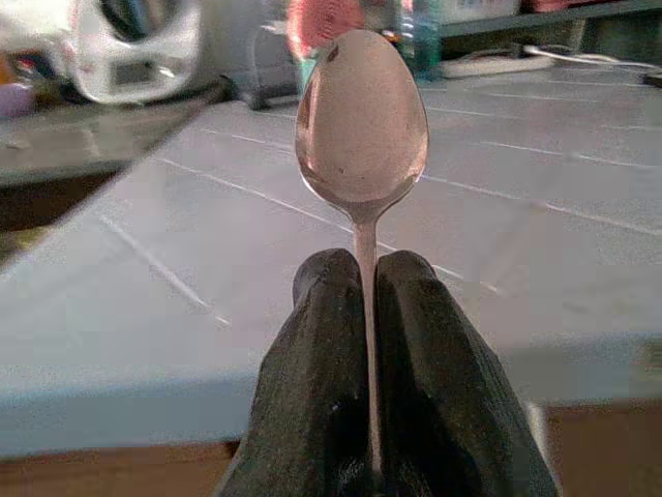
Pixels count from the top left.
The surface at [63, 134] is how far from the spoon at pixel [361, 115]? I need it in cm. 80.4 centimetres
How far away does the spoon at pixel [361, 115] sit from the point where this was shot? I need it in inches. 5.0 inches
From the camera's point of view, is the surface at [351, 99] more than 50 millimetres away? yes
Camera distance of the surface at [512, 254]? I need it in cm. 24.3 centimetres
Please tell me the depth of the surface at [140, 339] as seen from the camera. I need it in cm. 20.9 centimetres
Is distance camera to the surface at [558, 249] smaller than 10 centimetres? no
